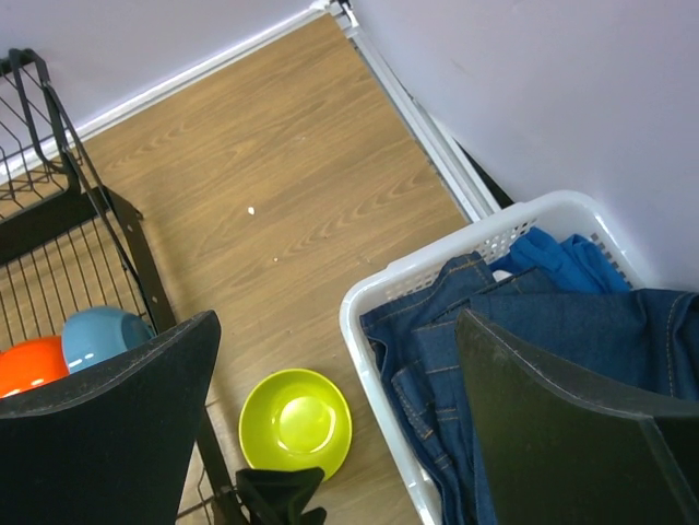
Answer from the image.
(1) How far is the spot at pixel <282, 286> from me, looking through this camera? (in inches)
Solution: 20
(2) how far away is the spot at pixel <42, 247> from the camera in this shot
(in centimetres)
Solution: 56
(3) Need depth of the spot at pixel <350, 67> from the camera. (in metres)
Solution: 0.58
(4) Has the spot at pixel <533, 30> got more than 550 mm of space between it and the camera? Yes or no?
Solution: No
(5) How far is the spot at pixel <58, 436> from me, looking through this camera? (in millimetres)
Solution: 70
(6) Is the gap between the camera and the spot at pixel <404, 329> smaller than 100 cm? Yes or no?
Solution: Yes
